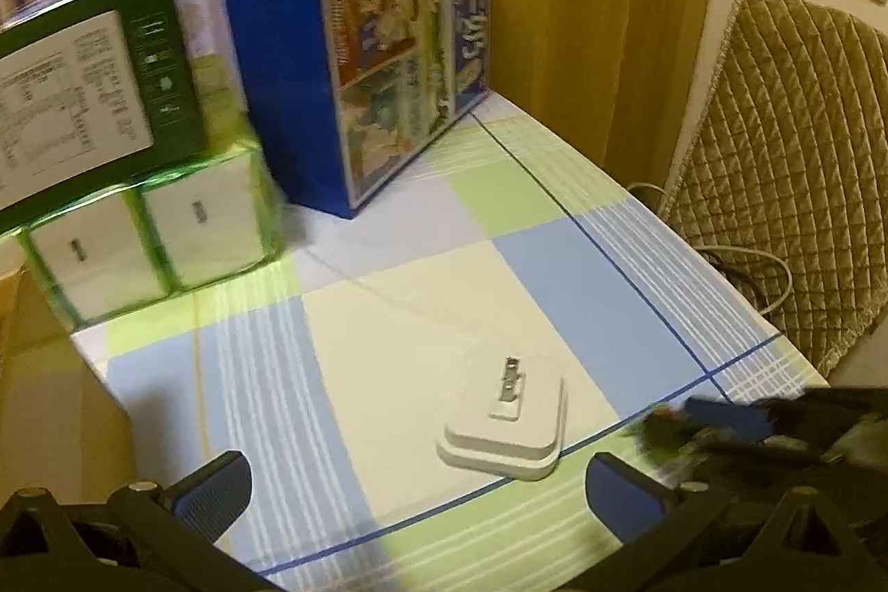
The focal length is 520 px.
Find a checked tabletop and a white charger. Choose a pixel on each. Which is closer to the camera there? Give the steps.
Checked tabletop: at (572, 280), depth ≈ 35.1 cm
White charger: at (506, 432), depth ≈ 24.2 cm
Compare the depths: 24.2 < 35.1
Closer: white charger
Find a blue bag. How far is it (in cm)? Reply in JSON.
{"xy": [365, 60], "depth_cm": 33.4}
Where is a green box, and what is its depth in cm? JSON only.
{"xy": [48, 101], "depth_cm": 21.9}
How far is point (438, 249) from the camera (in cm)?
37.5
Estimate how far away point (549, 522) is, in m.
0.24
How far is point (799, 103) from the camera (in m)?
0.53
